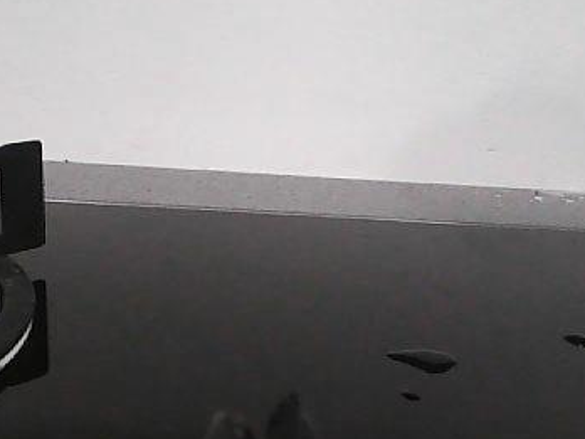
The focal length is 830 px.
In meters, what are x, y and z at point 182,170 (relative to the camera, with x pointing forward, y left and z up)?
(0.546, 0.073, 0.032)

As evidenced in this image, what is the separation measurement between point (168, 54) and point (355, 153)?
5.45 inches

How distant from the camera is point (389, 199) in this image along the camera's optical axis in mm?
527

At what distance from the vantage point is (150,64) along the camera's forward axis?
526mm

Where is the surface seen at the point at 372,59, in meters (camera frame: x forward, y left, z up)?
(0.537, -0.051, 0.102)

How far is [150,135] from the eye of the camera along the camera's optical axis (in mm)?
541

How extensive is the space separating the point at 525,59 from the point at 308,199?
169 millimetres

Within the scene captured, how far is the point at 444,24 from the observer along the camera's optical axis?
1.747 ft

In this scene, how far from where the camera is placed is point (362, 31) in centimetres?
53.0

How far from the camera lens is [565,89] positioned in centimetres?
55.2

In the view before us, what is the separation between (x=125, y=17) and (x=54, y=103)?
0.235 ft

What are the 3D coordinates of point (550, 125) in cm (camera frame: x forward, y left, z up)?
(55.9, -17.0, 6.2)

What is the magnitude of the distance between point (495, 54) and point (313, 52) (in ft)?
0.382

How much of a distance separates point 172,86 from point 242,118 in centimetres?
5.0

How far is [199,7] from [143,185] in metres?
0.116

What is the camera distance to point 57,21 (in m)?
0.513

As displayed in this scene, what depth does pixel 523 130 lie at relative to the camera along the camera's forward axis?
559mm

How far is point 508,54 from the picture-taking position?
542 mm
